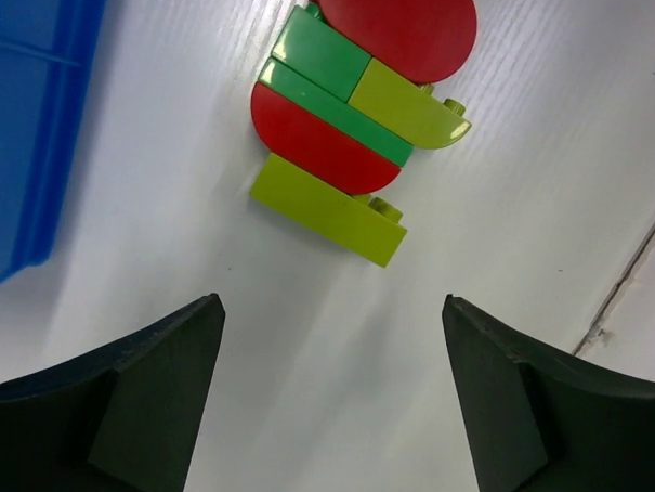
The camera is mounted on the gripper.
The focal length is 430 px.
Relative to the jaws, the side-to-side position of the blue tray @ (49, 29) is 96 mm to the left.
The forward offset of the blue tray @ (49, 29) from the gripper's fingertips along the gripper's pointing direction is 71 mm.
